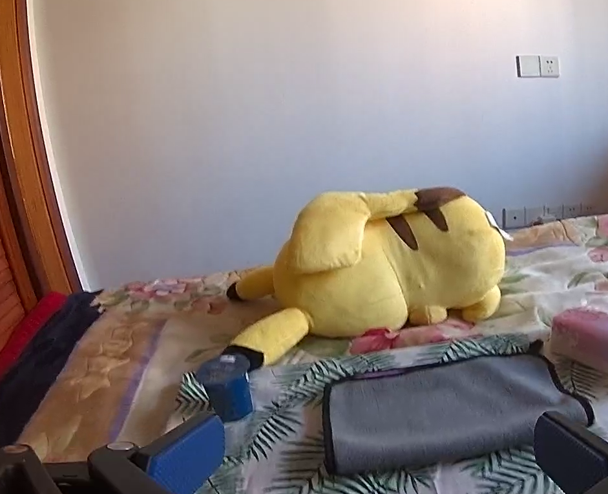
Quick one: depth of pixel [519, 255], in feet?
About 3.1 ft
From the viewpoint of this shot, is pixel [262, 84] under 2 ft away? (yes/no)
No
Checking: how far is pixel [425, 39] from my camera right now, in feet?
About 5.2 ft
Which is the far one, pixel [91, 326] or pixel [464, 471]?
Pixel [91, 326]
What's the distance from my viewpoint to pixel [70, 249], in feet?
About 6.1 ft
